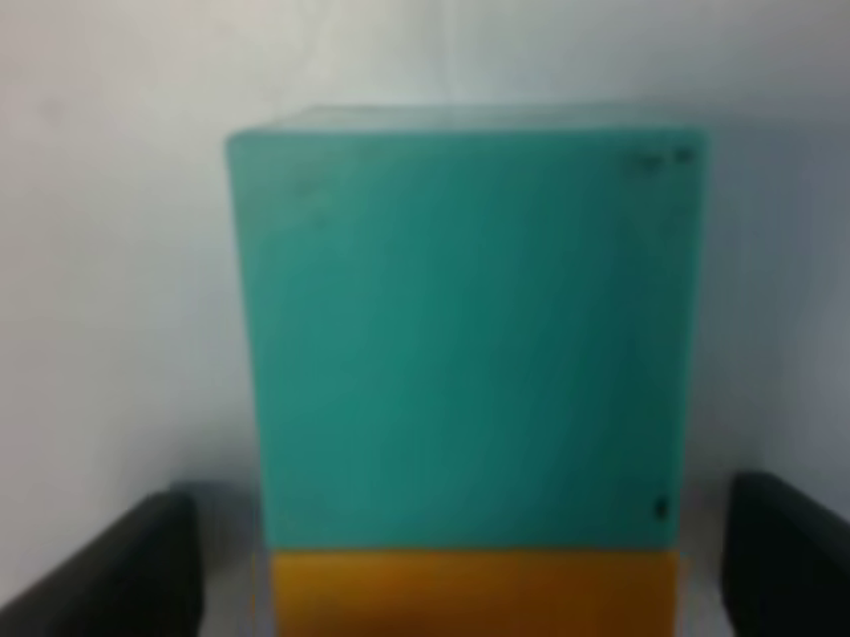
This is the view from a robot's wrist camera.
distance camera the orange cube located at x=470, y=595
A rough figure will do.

roughly 9 cm

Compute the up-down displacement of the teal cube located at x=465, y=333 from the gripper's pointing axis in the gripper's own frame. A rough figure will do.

up by 4 cm

